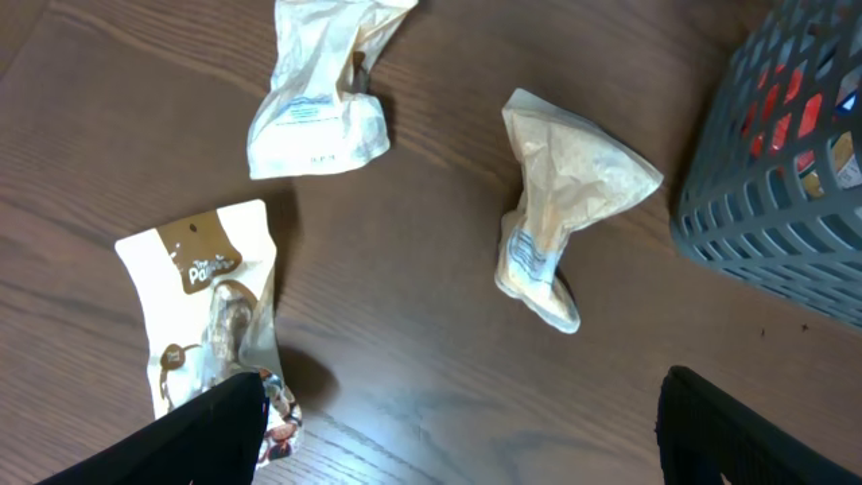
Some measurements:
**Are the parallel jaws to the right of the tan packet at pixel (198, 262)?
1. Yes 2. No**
1.

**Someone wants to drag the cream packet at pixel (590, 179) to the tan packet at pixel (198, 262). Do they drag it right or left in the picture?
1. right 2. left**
2.

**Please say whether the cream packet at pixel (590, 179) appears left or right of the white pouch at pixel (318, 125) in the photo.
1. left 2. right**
2.

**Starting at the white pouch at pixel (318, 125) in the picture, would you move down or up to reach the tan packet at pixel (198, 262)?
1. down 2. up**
1.

